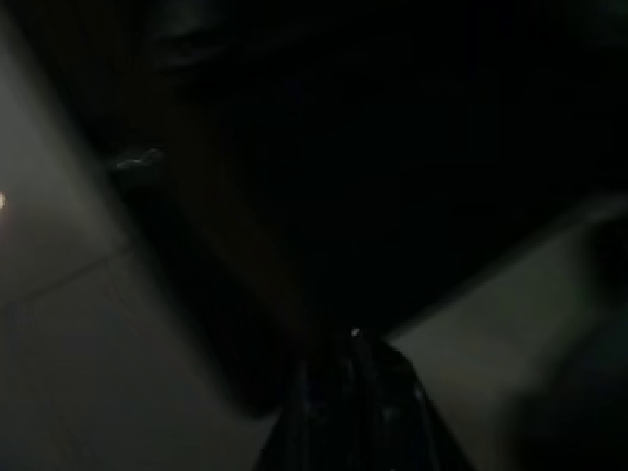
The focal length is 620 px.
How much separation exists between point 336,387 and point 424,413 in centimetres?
1.6

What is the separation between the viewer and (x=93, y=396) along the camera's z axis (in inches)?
31.37

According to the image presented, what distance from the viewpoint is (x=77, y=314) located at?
0.855 metres

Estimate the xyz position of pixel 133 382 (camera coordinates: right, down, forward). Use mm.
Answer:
(-242, 198, 808)

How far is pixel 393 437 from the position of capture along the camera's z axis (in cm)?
7.4

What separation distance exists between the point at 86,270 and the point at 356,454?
84.6 cm

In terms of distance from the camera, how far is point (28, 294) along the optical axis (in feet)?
2.755

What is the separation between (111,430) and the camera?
0.774m

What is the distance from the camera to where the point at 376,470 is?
0.072m

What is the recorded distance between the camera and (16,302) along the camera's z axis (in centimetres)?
83.4

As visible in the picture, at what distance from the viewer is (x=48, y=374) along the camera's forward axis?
81.1 centimetres

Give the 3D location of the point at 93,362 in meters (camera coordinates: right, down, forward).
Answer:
(-0.301, 0.174, 0.823)

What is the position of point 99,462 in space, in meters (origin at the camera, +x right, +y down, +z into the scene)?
(-0.272, 0.289, 0.755)

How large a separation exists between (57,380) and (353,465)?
0.829 m

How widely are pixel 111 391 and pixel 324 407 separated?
0.788m

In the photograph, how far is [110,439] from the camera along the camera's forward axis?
0.769 metres
